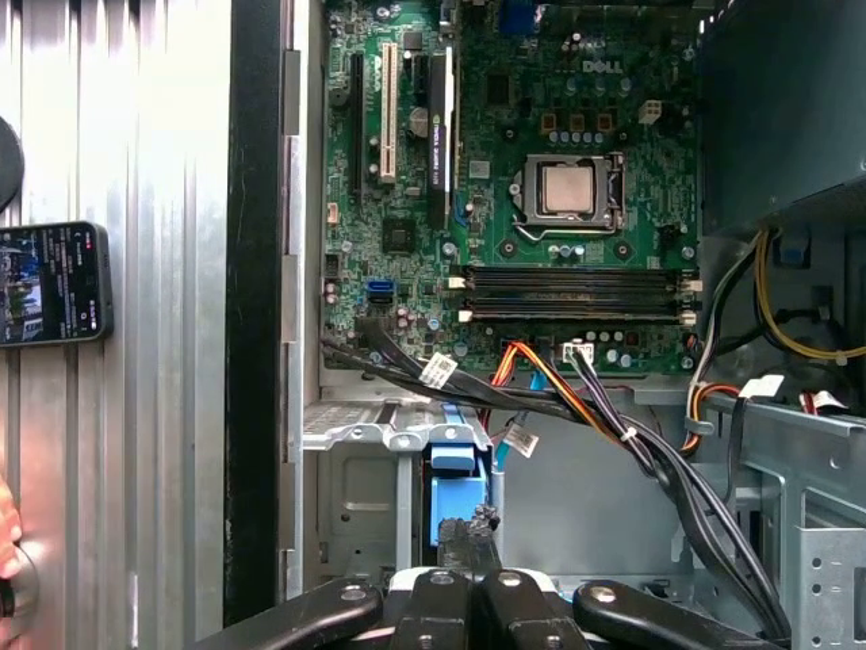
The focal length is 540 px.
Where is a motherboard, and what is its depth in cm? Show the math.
Position in the image: (512, 141)
Edge pixels: (327, 182), (697, 190)
Size in pixels = √((697 − 327)² + (190 − 182)²) = 370 px
Real size ≈ 24.3 cm
Distance = focal length × real size ÷ size in pixels = 540 × 24.3 ÷ 370 = 35.5 cm
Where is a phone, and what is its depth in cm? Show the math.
Position in the image: (56, 276)
Edge pixels: (49, 225), (57, 342)
Size in pixels = √((57 − 49)² + (342 − 225)²) = 117 px
Real size ≈ 7.7 cm
Distance = focal length × real size ÷ size in pixels = 540 × 7.7 ÷ 117 = 35.5 cm
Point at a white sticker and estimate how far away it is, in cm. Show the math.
Position in the image: (765, 386)
Edge pixels: (744, 386), (780, 386)
Size in pixels = 780 − 744 = 36 px
Real size ≈ 1.8 cm
Distance = focal length × real size ÷ size in pixels = 540 × 1.8 ÷ 36 = 27.0 cm
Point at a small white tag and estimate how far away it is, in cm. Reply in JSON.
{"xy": [440, 366], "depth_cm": 27.4}
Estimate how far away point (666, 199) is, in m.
0.349
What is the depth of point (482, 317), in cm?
32.9
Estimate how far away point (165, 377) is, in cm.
36.0
